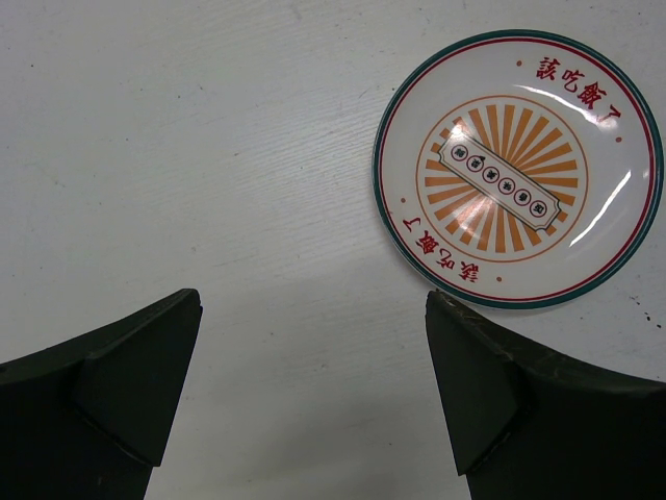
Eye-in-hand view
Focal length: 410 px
estimated depth of point (129, 183): 0.299 metres
point (629, 329) z distance from camera: 0.267 metres
3D distance between point (129, 183) and point (507, 285): 0.274 metres
point (544, 450) depth (from camera): 0.069 metres
measured depth of point (379, 163): 0.276 metres
point (193, 69) camera depth: 0.298 metres
